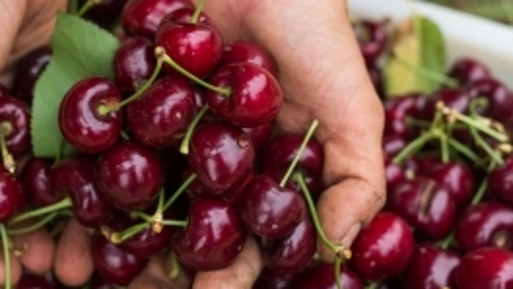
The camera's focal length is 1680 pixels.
(1) Estimate the distance from the camera to the green leaf at 67,72.
Solution: Depth: 19.1 inches.
